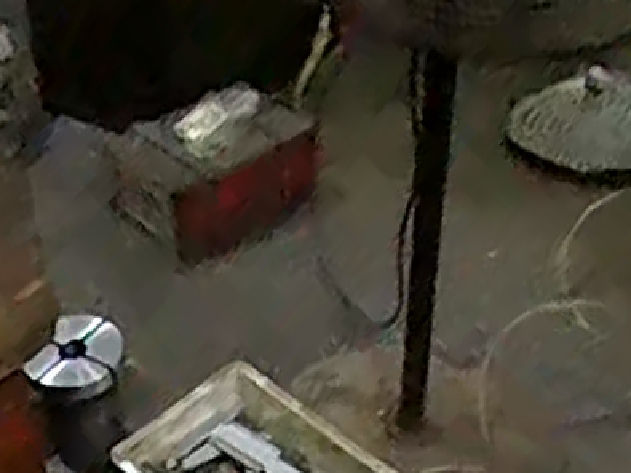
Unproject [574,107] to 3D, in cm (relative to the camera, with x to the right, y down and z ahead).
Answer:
(53.2, -26.4, 238.8)

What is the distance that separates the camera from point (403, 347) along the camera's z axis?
174.6 cm

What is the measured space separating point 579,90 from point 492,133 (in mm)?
219

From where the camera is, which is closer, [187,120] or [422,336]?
[422,336]

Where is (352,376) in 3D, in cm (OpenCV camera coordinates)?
(5.9, 22.6, 182.4)

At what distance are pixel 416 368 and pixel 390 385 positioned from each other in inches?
2.39

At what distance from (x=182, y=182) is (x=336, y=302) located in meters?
0.39

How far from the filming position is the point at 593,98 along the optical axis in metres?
2.36

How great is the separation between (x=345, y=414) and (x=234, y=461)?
3.594 ft

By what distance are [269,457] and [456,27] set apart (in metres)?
0.84

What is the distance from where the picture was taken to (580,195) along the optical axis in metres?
2.31

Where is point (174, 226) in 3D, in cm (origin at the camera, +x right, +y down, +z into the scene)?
(-28.7, -2.1, 229.7)

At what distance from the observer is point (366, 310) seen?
219.8cm

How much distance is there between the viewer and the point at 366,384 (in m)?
1.82

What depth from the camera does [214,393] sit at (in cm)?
83.2

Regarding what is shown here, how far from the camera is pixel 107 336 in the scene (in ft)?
2.53

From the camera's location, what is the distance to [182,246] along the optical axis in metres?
2.32

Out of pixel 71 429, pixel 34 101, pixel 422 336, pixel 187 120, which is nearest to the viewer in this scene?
pixel 71 429

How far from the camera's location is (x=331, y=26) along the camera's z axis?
2.33m

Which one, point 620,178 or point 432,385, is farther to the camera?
point 620,178

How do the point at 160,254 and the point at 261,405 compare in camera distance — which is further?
the point at 160,254

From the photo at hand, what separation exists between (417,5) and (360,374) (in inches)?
24.05

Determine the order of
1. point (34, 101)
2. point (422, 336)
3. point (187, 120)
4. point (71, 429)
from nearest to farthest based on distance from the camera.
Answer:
point (71, 429) < point (422, 336) < point (187, 120) < point (34, 101)
